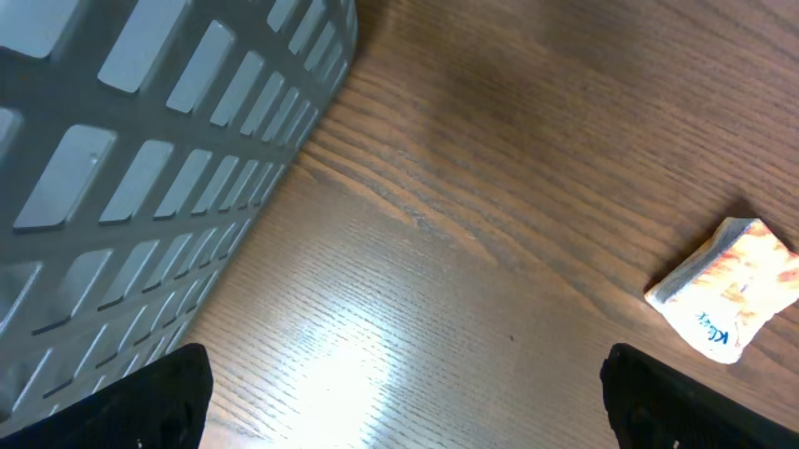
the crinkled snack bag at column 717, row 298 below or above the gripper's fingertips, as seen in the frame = above
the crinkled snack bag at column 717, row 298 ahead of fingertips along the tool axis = 11.9 centimeters
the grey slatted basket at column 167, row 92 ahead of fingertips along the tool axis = 5.0 centimeters
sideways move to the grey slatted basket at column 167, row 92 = left: 6.7 centimeters
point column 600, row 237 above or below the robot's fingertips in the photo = above
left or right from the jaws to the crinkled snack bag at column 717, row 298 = right
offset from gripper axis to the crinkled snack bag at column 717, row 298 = right: 18.2 centimeters and down: 6.8 centimeters
